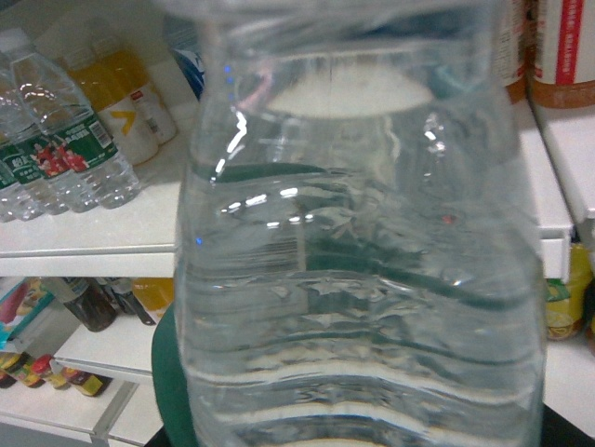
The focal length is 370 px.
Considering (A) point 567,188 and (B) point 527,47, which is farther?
(B) point 527,47

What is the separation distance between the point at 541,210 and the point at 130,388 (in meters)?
1.074

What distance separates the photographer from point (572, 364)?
0.453 metres

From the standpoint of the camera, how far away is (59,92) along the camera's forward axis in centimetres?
42.7

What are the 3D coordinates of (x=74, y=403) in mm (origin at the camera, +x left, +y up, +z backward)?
(629, -468, -1006)

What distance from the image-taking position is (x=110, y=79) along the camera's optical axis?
564mm

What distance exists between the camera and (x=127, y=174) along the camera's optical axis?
0.502 m

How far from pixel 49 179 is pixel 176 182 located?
0.166 meters

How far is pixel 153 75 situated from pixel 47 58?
21.4cm

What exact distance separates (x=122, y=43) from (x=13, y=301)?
0.628 metres

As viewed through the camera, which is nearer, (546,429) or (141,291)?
(546,429)

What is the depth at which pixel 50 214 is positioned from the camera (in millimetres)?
565

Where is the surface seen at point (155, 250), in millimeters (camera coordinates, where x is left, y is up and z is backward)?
(157, -19, -390)

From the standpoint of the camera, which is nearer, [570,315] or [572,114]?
[572,114]

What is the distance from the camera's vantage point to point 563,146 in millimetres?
287

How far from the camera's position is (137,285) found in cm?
62.0

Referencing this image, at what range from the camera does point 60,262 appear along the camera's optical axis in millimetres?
454

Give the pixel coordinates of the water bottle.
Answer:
(363, 280)
